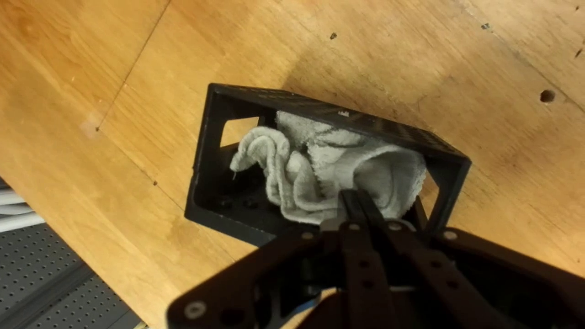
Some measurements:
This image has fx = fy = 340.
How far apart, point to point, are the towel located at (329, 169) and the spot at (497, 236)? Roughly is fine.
Around 170 mm
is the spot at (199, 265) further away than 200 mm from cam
Yes
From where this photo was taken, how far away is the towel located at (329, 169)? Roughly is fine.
Around 208 mm
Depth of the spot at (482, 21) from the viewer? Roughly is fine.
Around 250 mm
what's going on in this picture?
a dark gripper is reaching toward a crumpled pale grey cloth in a black crate on a wooden surface.
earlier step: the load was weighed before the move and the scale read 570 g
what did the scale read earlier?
570 g
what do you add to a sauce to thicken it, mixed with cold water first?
cornstarch
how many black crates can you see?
just one
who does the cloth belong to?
can't tell from the photo
